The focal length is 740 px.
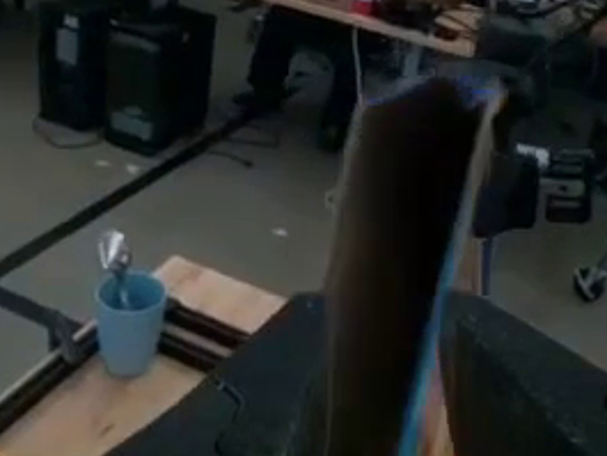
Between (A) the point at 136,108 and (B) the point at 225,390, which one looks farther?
(A) the point at 136,108

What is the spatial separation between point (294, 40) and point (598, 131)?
1.495 meters

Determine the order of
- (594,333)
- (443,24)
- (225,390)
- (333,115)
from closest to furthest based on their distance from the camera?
(225,390) → (594,333) → (443,24) → (333,115)

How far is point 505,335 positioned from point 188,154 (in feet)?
10.694

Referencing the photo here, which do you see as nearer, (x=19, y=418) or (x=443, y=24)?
(x=19, y=418)

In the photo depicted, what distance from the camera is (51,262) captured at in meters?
2.483

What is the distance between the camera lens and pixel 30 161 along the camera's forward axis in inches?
118.90

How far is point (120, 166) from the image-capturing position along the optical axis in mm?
3102

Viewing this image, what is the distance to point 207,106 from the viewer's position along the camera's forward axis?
3.638 metres

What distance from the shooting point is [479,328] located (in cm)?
9.1

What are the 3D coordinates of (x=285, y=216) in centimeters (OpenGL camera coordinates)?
(-7.1, 4.8, -296.6)

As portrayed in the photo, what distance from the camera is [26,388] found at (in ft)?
2.652

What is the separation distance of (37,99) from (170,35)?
868 millimetres

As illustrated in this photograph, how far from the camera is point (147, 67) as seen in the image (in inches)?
119.40

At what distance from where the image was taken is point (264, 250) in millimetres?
2723

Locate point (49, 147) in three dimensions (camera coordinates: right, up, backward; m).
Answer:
(-1.065, 0.339, -3.137)

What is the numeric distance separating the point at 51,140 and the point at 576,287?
7.338 ft

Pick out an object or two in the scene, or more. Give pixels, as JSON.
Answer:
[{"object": "brown toast slice", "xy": [395, 287]}]
